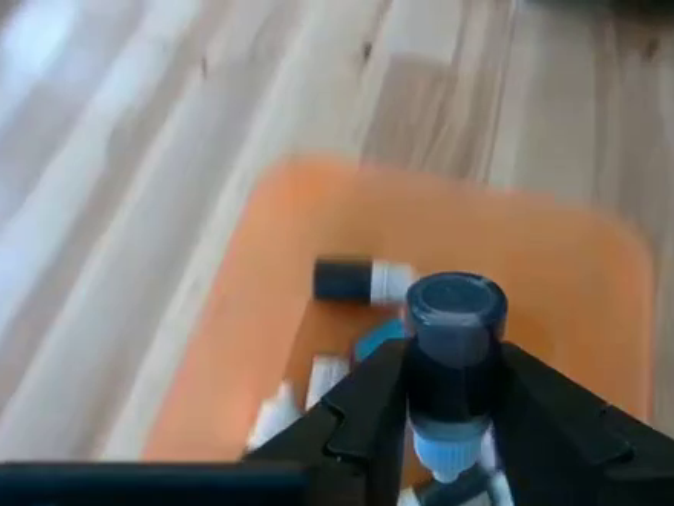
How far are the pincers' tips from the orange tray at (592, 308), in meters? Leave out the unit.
0.128
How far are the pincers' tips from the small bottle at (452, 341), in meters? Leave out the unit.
0.025
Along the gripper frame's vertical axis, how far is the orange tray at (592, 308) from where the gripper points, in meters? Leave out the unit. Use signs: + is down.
0.030
